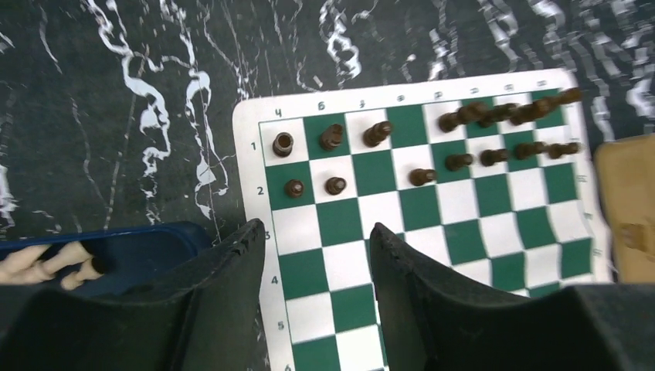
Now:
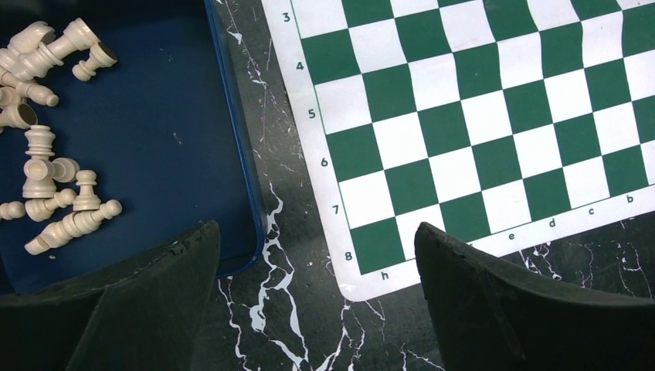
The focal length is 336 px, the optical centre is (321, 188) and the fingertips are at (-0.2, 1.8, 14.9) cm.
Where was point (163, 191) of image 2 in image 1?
out of view
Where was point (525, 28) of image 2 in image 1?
[478, 254]
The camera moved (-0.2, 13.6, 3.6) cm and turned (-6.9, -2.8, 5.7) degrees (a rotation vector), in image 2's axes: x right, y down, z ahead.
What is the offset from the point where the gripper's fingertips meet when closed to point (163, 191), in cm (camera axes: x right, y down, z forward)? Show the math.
In image 1: out of view, so can't triangulate
Estimated depth ≈ 24.0 cm
Right of the camera = (x - centre x) * depth / focal length = (163 - 321) * 24.0 / 336 = -11.3 cm
Down from the camera = (y - centre y) * depth / focal length = (191 - 188) * 24.0 / 336 = 0.2 cm
Offset = (right, down, depth) - fingertips = (-11.3, 0.2, 24.0) - (-0.2, 1.8, 14.9) = (-11.1, -1.6, 9.1) cm
Is that point where the fingertips would close? no
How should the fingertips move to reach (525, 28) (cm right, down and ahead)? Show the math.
In image 1: (478, 254)
Lens distortion: small
Corrected for the turn = (478, 254) rotated by (6.9, 2.8, -5.7) degrees = (500, 197)
Shift in y = 197 - 28 = 169 px
Pixels from centre = 197 - 188 = 9 px
Depth = (focal length * move down - pixels from centre * move ahead) / shift = (336 * 13.6 - 9 * 3.6) / 169 = (4569.6 - 32.4) / 169 = 4537.2 / 169 = 26.8 cm
Right of the camera ≈ 16.5 cm
Down from the camera ≈ -13.0 cm
Offset = (right, down, depth) - fingertips = (16.5, -13.0, 26.8) - (-0.2, 1.8, 14.9) = (16.7, -14.8, 11.9) cm
Is that point where the fingertips would close? no
